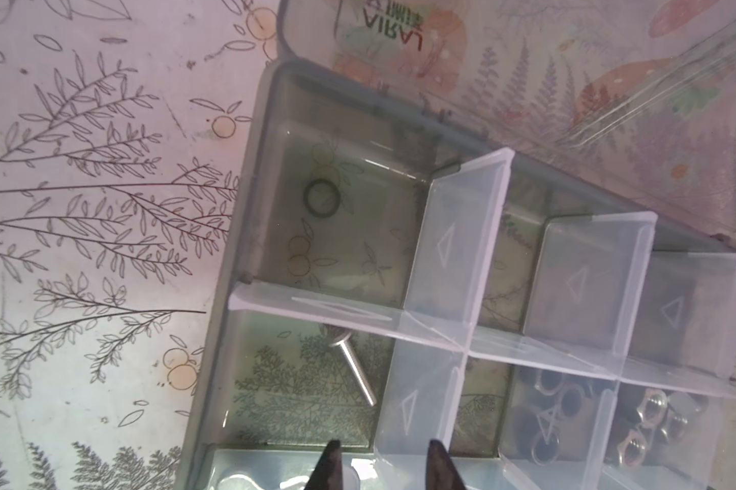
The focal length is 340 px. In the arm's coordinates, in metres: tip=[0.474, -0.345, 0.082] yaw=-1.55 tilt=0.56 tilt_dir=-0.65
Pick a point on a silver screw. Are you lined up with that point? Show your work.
Silver screw: at (341, 340)
Going straight down, the gripper lands at: (342, 377)
Gap right in the picture ≈ -0.001 m
Gap up in the picture ≈ 0.016 m
Picture right, in the arm's axes = (cos(yaw), sin(yaw)) = (cos(-1.55), sin(-1.55)) = (0.021, -1.000)
Picture up, in the arm's axes = (-sin(yaw), cos(yaw)) = (1.000, 0.021)
Move = gap right × picture right + gap up × picture up = -0.001 × (0.021, -1.000) + 0.016 × (1.000, 0.021) = (0.016, 0.001) m
Goal = tip + move = (0.474, -0.345) + (0.016, 0.001) = (0.490, -0.344) m
Length of the move = √(0.016² + 0.001²) = 0.016 m
Lined up (within 0.02 m)? 0.016 < 0.02, so yes
